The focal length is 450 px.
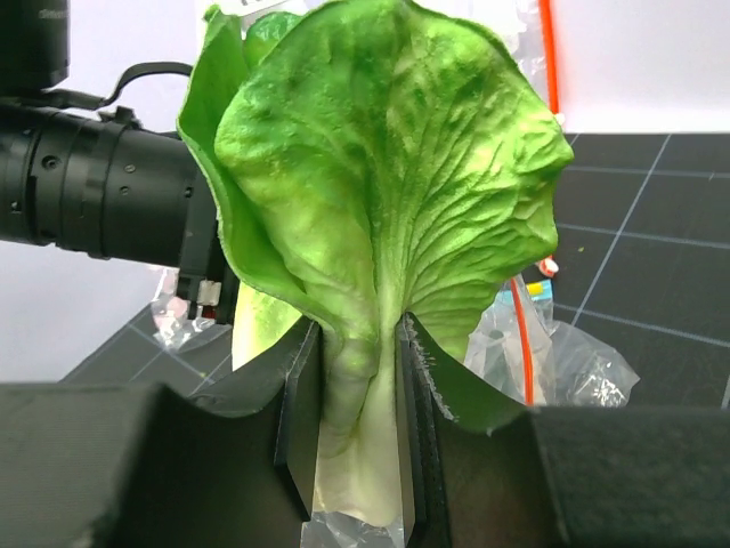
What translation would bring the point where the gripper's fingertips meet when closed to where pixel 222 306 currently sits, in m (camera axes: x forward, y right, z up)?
(0.030, -0.055, 0.005)

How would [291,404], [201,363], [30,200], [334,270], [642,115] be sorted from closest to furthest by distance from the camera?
[291,404]
[334,270]
[30,200]
[201,363]
[642,115]

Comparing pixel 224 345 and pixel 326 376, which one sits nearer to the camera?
pixel 326 376

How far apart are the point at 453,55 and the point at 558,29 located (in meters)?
0.544

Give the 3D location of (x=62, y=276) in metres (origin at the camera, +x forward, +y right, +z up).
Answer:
(0.612, -0.421, -0.005)

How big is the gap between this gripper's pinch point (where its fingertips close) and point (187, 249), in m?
0.073

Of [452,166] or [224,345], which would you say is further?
[224,345]

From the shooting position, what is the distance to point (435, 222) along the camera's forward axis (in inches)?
5.01

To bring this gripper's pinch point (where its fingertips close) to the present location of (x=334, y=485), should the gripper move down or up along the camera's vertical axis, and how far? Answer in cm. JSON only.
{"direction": "down", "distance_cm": 4.8}

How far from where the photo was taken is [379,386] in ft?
0.417

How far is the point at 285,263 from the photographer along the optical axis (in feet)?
0.377

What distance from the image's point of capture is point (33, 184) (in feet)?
0.539

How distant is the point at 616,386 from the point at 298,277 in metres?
0.290

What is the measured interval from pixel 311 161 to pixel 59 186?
0.390 feet

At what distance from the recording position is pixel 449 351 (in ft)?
0.483

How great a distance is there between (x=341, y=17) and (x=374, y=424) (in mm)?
105

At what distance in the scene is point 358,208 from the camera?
0.114 metres

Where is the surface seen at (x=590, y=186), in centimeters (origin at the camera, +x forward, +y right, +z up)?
(50.0, 25.2, 9.8)

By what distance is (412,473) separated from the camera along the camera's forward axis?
88mm

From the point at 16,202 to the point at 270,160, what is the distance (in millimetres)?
124

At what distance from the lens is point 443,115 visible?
11.7 centimetres

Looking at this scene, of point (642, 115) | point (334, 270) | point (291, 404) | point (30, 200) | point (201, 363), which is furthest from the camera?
point (642, 115)

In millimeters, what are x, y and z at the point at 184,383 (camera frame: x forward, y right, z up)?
(491, -202, -121)

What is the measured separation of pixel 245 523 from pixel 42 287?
68.1 cm

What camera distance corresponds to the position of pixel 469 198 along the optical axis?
0.126 meters

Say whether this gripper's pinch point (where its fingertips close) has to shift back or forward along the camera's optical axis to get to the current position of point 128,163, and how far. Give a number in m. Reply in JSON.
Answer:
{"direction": "forward", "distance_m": 0.024}

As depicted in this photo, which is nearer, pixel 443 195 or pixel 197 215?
pixel 443 195
